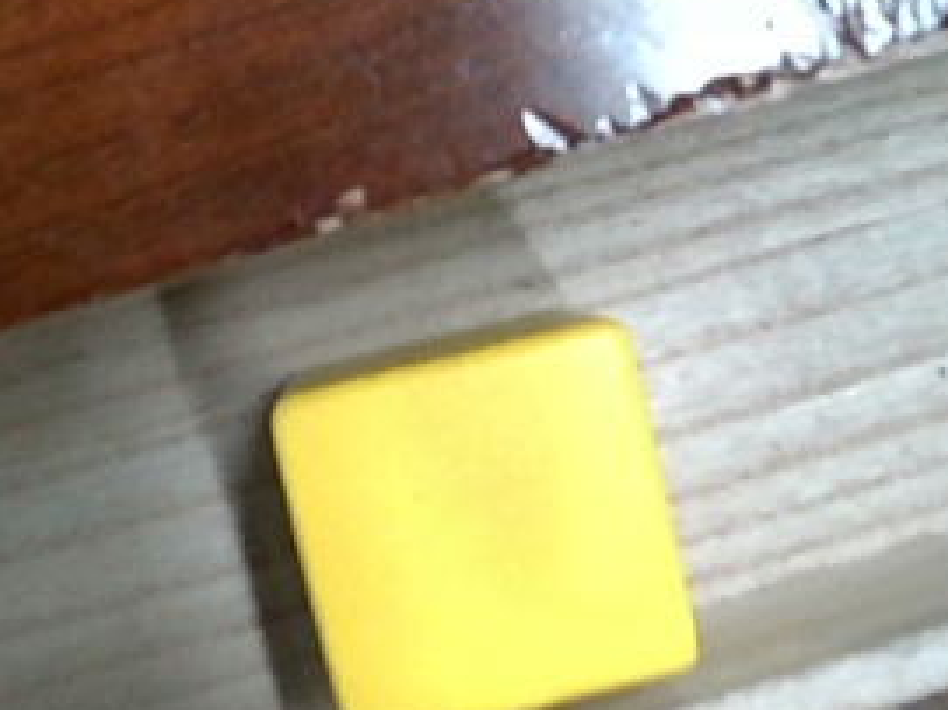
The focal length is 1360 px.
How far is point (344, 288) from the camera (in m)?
0.22
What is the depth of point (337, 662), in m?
0.18
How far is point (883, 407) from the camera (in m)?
0.23
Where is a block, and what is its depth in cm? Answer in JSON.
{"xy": [477, 529], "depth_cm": 18.1}
